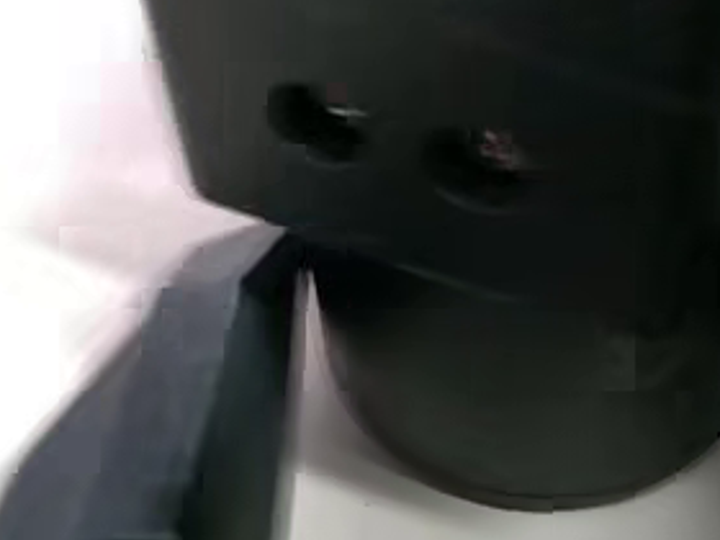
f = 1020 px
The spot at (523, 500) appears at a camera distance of 9.4 centimeters.
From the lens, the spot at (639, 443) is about 8.8 centimeters away.
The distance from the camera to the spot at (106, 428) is 6.7 centimeters.
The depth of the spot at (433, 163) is 6.3 centimeters.
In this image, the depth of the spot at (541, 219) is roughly 6.1 centimeters.
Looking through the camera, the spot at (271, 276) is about 8.0 centimeters away.
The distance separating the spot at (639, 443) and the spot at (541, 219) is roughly 3.5 centimeters.
